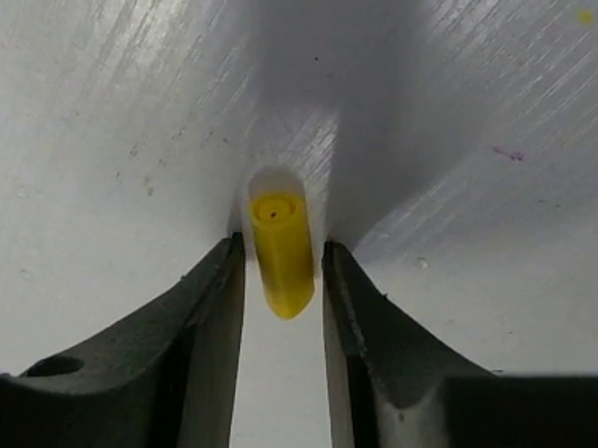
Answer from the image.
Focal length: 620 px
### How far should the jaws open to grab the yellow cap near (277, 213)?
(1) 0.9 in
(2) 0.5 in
(2) 0.5 in

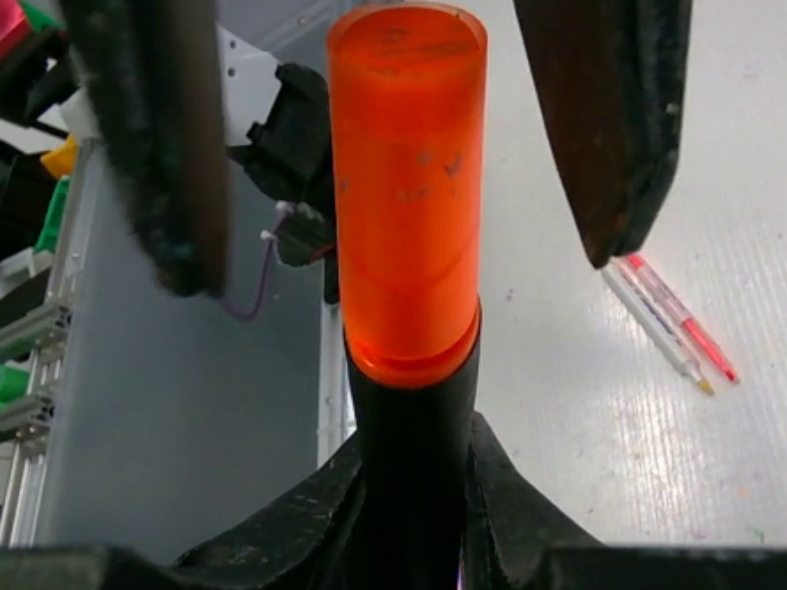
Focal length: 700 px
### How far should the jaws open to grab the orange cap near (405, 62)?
0.6 in

